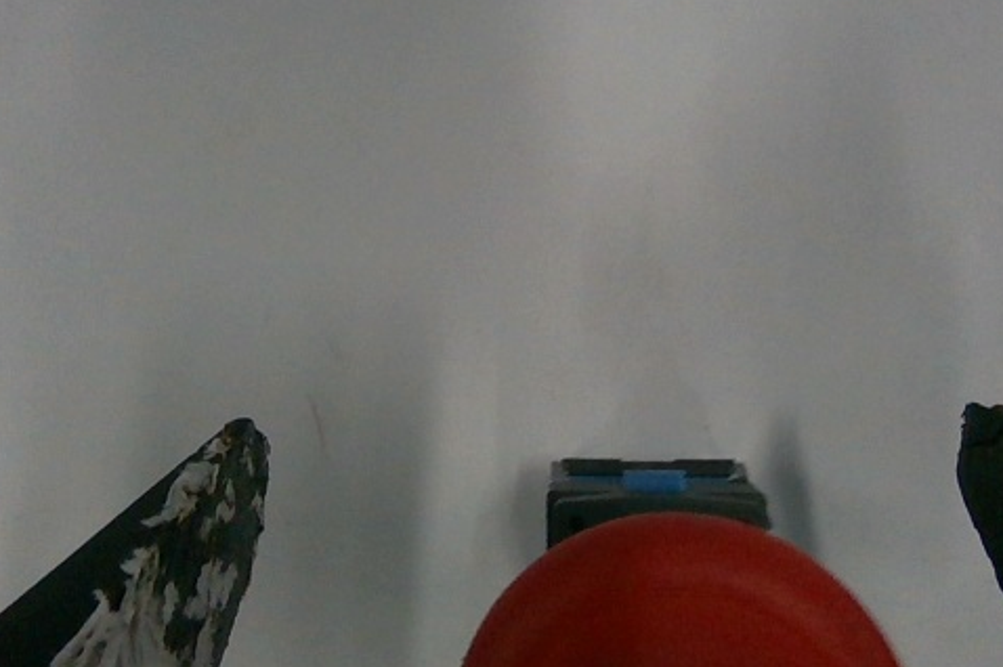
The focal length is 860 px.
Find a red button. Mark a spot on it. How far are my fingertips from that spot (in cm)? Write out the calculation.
Where the fingertips would meet: at (620, 446), depth ≈ 10.0 cm
Red button: at (685, 624), depth ≈ 7.8 cm
Ahead = object depth - fingertip depth = 7.8 - 10.0 = -2.2 cm
Right of the fingertips ≈ 0.4 cm
Down from the fingertips ≈ 1.1 cm
Distance = sqrt(ahead^2 + right^2 + down^2) = sqrt((-2.2)^2 + 0.4^2 + 1.1^2) = 2.5 cm
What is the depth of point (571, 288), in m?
0.145
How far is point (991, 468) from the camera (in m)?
0.097
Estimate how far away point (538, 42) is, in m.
0.154
